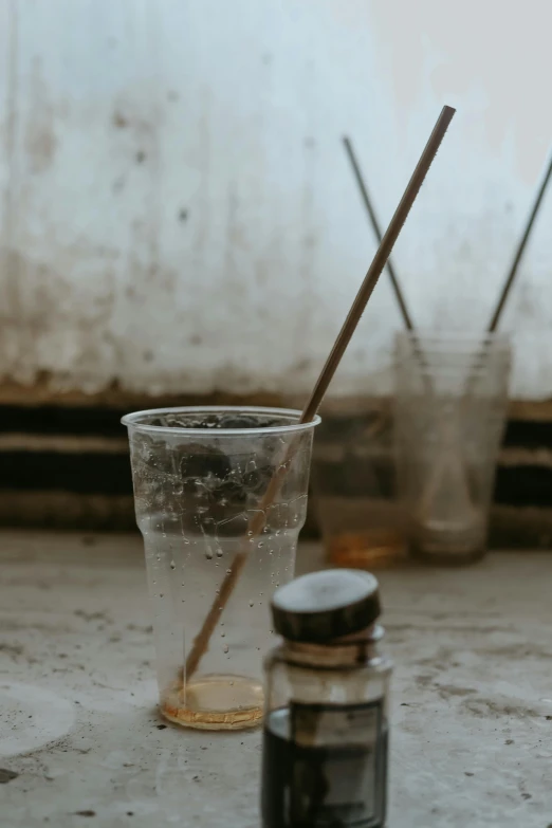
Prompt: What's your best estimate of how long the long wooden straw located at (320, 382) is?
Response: Around 23.9 cm.

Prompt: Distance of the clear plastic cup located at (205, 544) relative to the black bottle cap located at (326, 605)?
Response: Around 11.3 cm.

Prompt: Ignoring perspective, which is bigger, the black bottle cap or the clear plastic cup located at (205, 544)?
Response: The clear plastic cup.

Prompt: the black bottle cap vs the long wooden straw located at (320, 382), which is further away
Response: The long wooden straw.

